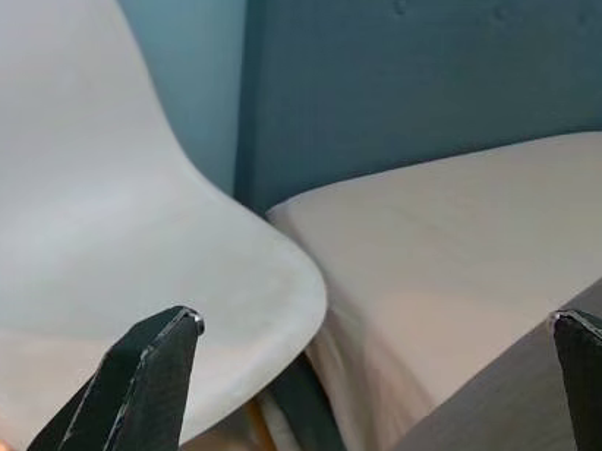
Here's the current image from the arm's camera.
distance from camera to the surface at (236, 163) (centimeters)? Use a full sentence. In this image, the depth of the surface at (236, 163) is roughly 99.5 centimeters.
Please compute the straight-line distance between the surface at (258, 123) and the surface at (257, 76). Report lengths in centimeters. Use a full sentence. Measured in 3D, the distance from the surface at (258, 123) to the surface at (257, 76) is 6.7 centimeters.
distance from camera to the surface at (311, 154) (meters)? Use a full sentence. The distance between the lens and the surface at (311, 154) is 0.943 meters.
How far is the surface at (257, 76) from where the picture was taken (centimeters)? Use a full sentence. From the viewpoint of this photo, the surface at (257, 76) is 88.6 centimeters away.
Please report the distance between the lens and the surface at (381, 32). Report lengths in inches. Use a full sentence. The surface at (381, 32) has a depth from the camera of 34.7 inches.
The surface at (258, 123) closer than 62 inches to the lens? Yes.
